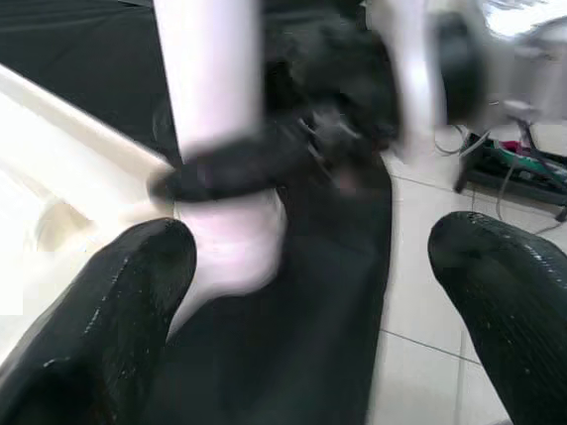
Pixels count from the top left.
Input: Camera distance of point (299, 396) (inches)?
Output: 6.7 inches.
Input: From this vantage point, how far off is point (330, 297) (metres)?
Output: I'd estimate 0.201 metres.
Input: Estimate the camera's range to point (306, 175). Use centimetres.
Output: I'd estimate 14.5 centimetres.
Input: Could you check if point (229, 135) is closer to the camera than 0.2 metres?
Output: Yep.
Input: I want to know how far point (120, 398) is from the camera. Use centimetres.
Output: The depth is 6.3 centimetres.
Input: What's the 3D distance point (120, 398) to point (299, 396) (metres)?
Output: ~0.121 metres
